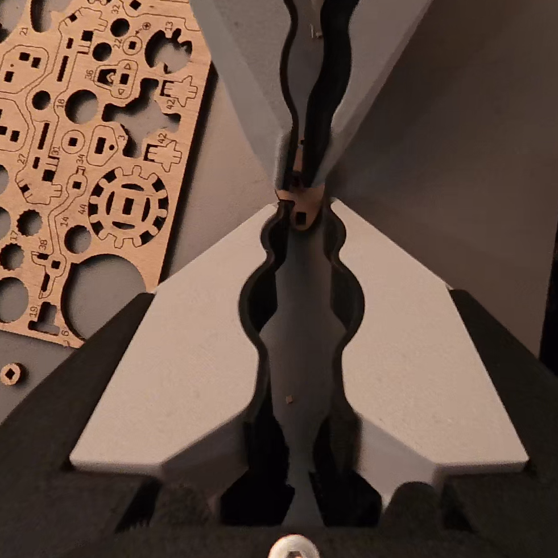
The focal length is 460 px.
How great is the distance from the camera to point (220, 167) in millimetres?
163

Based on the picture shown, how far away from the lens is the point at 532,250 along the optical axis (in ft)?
0.465

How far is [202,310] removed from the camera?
0.093 m

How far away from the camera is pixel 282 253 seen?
128mm

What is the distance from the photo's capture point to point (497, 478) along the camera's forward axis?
63mm

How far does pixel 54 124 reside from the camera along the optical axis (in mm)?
172

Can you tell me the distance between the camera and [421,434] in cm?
6.8

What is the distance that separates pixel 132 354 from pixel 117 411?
1.2 centimetres

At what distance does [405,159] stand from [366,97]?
3.8cm

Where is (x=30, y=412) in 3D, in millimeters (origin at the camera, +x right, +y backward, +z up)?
(-38, -76, -20)

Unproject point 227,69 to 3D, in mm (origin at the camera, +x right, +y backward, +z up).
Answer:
(-12, -110, 52)

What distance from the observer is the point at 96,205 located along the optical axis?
6.67 inches

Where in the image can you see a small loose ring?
(13, 372)
